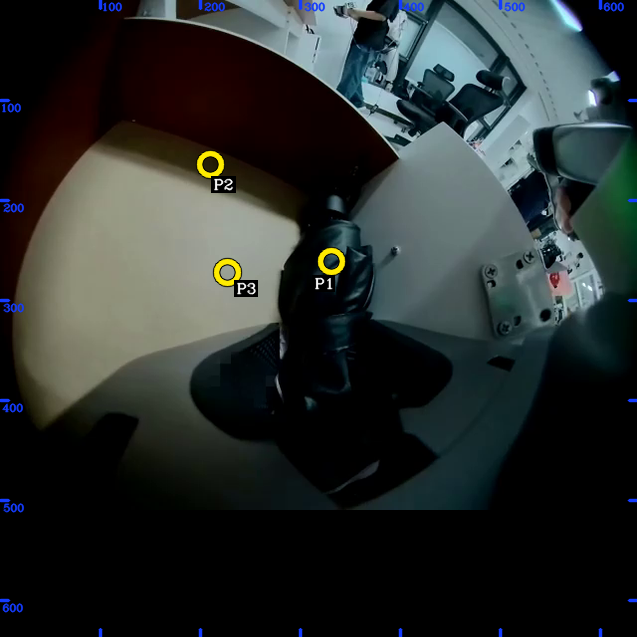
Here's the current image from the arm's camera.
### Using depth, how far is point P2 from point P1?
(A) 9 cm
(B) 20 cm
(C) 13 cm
C

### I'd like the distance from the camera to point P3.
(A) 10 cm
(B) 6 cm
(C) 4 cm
A

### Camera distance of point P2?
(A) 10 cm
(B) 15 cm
A

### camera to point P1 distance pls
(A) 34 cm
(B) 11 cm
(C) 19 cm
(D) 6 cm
B

